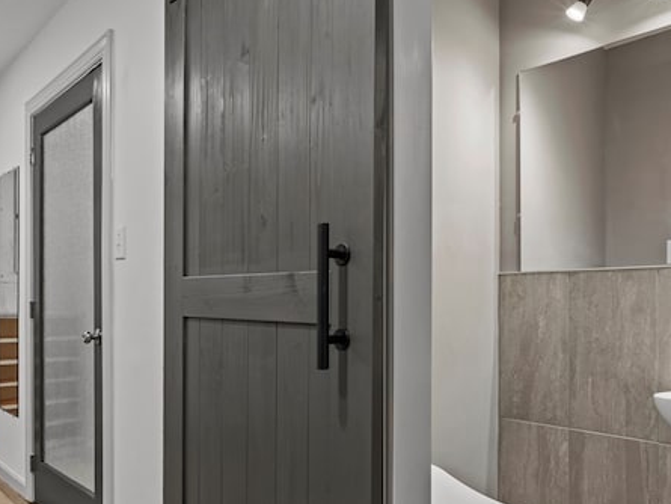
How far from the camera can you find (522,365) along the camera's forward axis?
241 cm

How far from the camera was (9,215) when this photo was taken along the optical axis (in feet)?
11.1

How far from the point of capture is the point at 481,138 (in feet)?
8.07

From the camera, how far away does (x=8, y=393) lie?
3349 millimetres

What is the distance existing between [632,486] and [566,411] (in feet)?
1.05

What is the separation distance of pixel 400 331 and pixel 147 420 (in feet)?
4.33

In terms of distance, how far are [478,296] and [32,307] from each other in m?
2.25

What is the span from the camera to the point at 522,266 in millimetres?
2433

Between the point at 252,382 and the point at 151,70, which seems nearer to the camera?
the point at 252,382

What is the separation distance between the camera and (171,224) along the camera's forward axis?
5.74 feet

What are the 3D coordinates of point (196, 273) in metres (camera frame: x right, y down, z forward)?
(-0.39, 0.06, 1.64)

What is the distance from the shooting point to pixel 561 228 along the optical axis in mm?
2379

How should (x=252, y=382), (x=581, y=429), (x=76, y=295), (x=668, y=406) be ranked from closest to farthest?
(x=252, y=382), (x=668, y=406), (x=581, y=429), (x=76, y=295)

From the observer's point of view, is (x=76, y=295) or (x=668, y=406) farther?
(x=76, y=295)

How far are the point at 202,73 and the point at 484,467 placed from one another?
1865 millimetres

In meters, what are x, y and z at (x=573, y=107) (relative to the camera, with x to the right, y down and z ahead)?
(0.93, -0.56, 2.40)

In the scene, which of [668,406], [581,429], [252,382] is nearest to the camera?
[252,382]

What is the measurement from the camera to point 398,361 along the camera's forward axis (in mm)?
1112

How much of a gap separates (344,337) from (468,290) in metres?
1.32

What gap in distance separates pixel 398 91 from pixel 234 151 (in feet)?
1.77

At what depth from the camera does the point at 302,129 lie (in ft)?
4.23

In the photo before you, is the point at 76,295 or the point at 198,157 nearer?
the point at 198,157

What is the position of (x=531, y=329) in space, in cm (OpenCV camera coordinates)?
(77, 31, 239)
